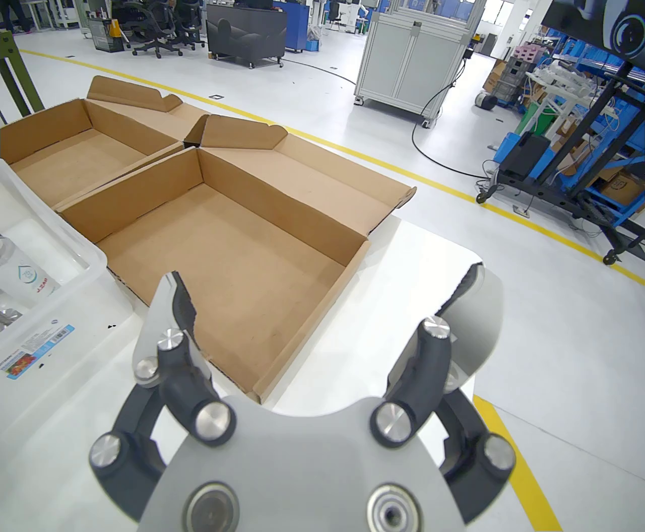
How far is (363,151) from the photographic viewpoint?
1.954 metres

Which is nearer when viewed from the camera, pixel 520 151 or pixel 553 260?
pixel 553 260

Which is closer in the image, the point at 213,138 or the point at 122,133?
the point at 213,138

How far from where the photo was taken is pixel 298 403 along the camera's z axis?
24.1 cm

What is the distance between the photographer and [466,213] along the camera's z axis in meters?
1.562

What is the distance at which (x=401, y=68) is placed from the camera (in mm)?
2268

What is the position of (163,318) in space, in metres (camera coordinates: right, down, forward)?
(-0.058, 0.024, 0.091)

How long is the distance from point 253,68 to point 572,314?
4236mm

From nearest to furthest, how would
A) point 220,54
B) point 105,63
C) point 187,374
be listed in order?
1. point 187,374
2. point 105,63
3. point 220,54

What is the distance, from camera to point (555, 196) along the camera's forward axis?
1.566 metres

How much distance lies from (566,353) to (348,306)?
1285 mm

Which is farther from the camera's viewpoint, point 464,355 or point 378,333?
point 378,333

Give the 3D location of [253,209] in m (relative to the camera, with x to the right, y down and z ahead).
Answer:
(-0.104, -0.078, 0.405)

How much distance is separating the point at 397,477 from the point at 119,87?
2.607ft

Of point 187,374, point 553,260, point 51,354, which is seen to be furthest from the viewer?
point 553,260

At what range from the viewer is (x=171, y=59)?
3066 mm

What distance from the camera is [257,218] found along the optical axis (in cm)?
40.3

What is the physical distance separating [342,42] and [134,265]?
720.0cm

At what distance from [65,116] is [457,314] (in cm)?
74.4

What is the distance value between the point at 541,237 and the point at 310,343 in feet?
6.477

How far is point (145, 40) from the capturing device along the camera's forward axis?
10.898ft

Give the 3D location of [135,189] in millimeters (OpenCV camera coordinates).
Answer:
(-260, -97, 342)

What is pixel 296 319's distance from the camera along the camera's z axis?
30.1cm
